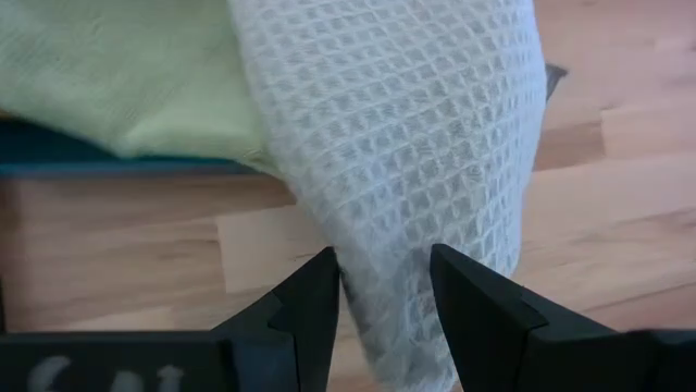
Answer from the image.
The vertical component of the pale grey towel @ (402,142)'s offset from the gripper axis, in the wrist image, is 0.034 m up.
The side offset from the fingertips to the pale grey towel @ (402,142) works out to 0.006 m right.
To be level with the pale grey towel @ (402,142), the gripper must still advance 0.014 m.
